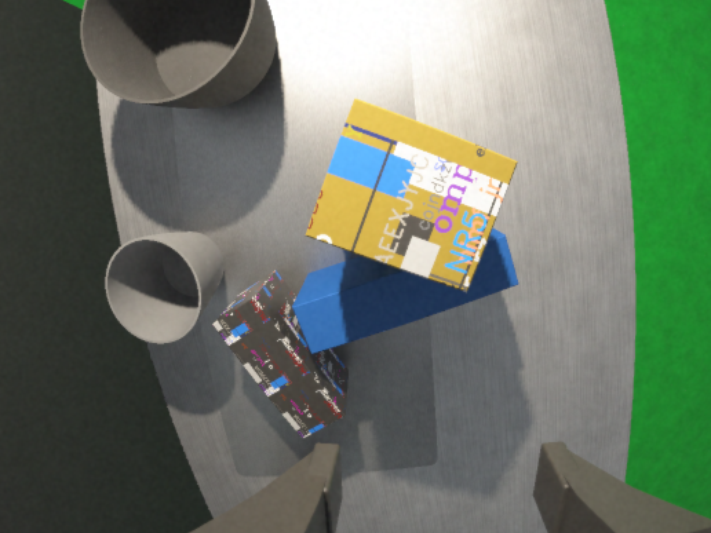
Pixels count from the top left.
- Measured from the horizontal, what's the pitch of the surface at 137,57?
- 85°
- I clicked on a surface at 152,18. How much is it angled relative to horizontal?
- 84°
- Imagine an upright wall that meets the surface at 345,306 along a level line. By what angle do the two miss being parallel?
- 90°
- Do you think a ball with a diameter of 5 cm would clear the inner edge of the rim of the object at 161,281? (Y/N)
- Y
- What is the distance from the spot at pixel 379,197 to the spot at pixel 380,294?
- 13 cm
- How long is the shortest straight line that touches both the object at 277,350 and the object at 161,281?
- 1 cm
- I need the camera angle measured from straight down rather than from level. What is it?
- 13°
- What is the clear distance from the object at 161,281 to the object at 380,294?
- 7 cm
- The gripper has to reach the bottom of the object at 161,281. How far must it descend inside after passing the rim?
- 9 cm
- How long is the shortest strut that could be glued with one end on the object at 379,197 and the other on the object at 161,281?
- 11 cm
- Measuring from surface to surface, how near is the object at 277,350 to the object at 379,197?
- 9 cm
